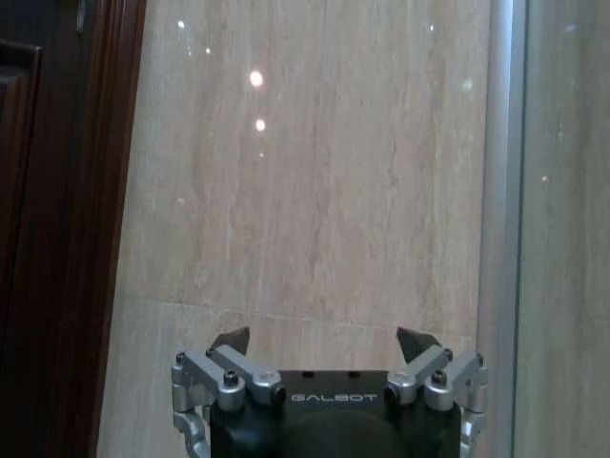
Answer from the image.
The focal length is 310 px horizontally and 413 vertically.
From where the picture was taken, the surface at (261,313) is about 16.7in away.
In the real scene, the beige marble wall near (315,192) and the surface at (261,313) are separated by 5.8in, point to point.
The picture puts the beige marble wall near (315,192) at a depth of 17.4in.
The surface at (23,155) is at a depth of 18.9in.
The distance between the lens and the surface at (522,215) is 17.6in.
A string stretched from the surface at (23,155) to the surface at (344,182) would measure 19.9in.
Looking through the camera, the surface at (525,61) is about 18.1in away.
